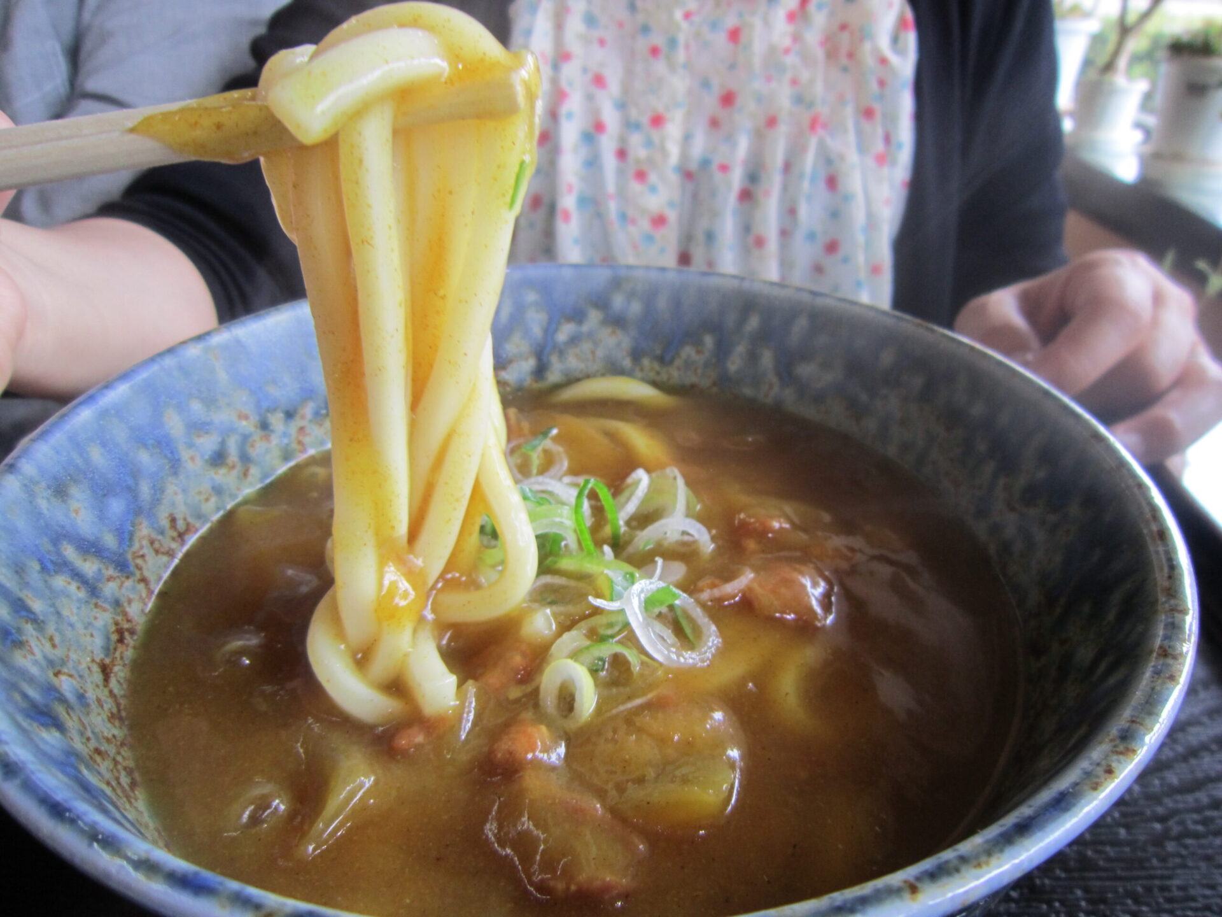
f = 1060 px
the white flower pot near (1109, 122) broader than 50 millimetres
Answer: yes
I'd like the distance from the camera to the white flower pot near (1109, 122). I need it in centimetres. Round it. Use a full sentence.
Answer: The white flower pot near (1109, 122) appears at a camera distance of 93 centimetres.
